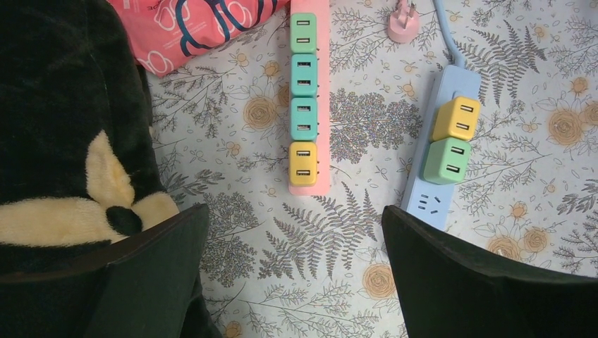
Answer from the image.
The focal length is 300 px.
Which side of the image has the blue power strip in it, left or right?
a. right
b. left
Answer:
a. right
Sliding a ruler held flat across the picture from its bottom edge upward, which of the blue power strip or the teal plug seen at (449, 151) does the ruler reach first?
a. the blue power strip
b. the teal plug
Answer:
b. the teal plug
Which way, left or right, should the yellow plug seen at (458, 115) be pushed, as seen from the camera, to bring it to the middle of the picture?
a. left
b. right
Answer:
a. left
If only the right half of the picture were kept, would the yellow plug seen at (458, 115) be cropped out?
a. no
b. yes
Answer:
a. no
